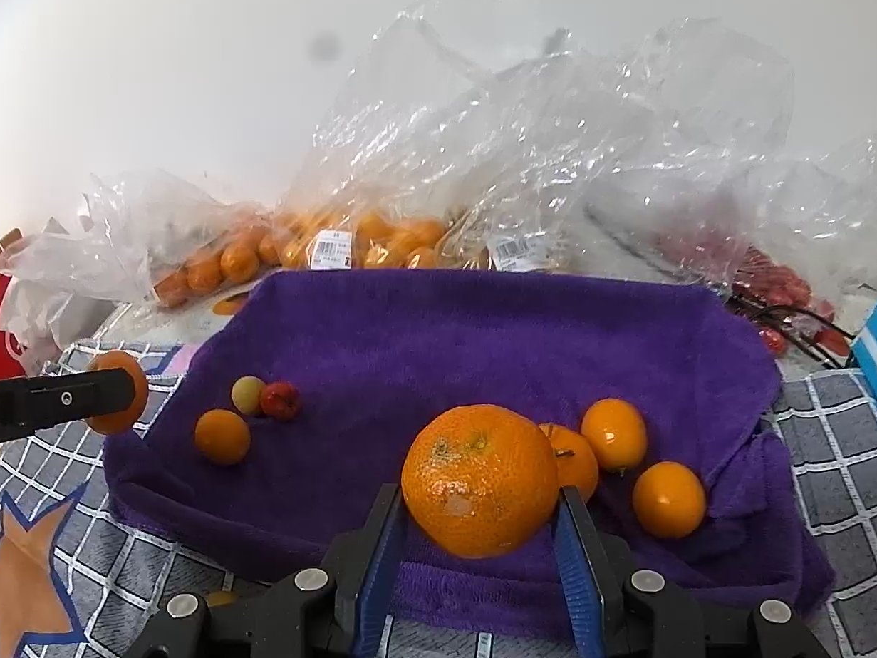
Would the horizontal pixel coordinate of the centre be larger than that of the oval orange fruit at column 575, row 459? No.
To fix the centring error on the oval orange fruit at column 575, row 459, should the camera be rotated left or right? Right.
